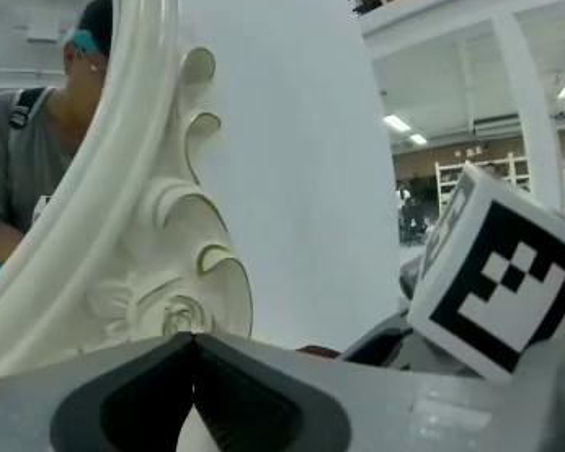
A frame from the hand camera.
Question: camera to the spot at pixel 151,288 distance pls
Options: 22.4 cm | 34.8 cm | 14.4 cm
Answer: 14.4 cm

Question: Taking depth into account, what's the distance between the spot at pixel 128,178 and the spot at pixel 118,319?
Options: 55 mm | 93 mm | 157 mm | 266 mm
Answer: 93 mm

